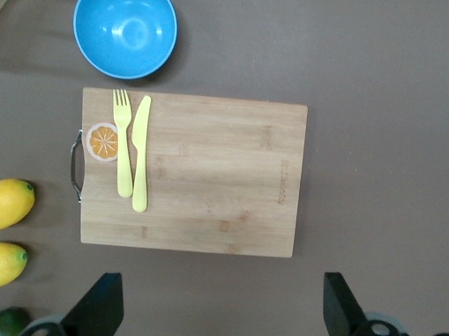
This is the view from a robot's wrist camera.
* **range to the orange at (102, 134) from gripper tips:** 396 mm.
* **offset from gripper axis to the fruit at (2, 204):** Left 325 mm, then down 37 mm.
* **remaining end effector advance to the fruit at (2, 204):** 299 mm.
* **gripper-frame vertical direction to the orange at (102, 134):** Up.
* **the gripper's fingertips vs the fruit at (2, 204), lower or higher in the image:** Lower.
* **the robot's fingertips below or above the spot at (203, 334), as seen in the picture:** Above.
